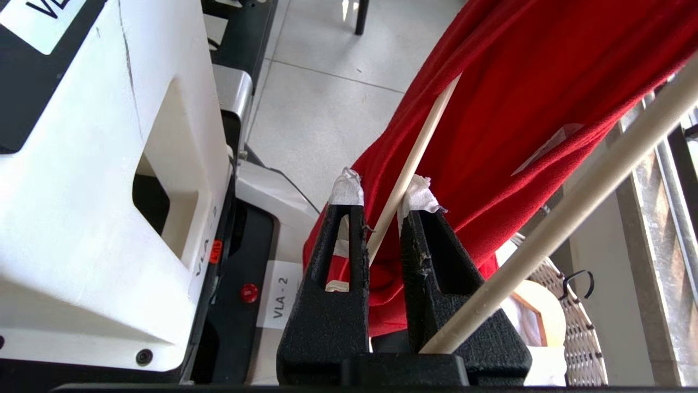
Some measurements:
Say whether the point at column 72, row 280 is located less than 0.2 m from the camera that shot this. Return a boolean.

True

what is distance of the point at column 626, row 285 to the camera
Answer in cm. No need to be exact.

About 71 cm

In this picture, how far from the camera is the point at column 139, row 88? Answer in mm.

About 121 mm

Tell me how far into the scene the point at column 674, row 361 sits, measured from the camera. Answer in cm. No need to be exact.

About 60 cm

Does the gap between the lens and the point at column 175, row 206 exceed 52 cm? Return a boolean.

False

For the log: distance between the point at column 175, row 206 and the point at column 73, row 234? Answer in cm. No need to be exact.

About 19 cm

